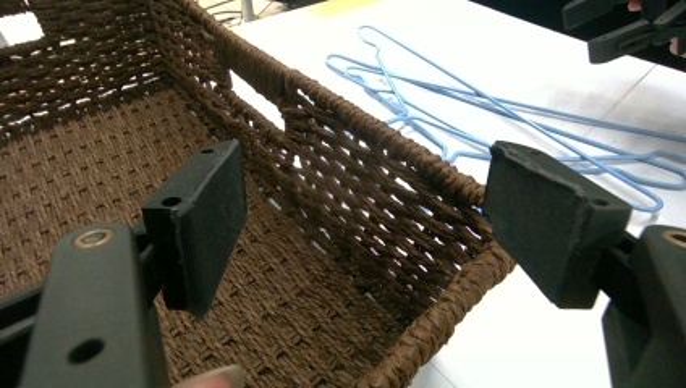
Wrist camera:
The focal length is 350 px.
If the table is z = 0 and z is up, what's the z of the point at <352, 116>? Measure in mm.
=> 114 mm.
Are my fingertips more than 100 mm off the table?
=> Yep.
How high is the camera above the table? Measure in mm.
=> 212 mm.
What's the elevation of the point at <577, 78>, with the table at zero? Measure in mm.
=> 0 mm.
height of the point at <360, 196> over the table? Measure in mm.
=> 74 mm.
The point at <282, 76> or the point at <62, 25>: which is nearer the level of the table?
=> The point at <62, 25>.
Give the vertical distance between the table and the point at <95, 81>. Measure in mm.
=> 28 mm.
